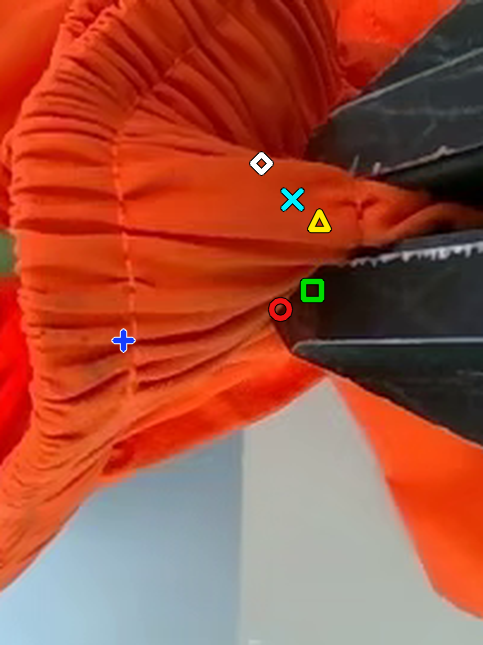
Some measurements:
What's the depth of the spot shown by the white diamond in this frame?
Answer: Roughly 6.9 cm from the viewpoint.
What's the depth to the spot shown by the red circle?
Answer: Looks like 7.6 cm.
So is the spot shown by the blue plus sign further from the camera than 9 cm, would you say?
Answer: no
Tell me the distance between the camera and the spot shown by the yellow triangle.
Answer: Maybe 6.9 cm.
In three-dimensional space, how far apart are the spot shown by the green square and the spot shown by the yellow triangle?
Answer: Approximately 0.6 cm.
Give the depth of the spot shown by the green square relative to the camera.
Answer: Approximately 7.3 cm.
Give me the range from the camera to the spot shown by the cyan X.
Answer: Roughly 6.9 cm from the viewpoint.
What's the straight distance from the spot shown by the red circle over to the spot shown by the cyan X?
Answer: I get 1.0 cm.
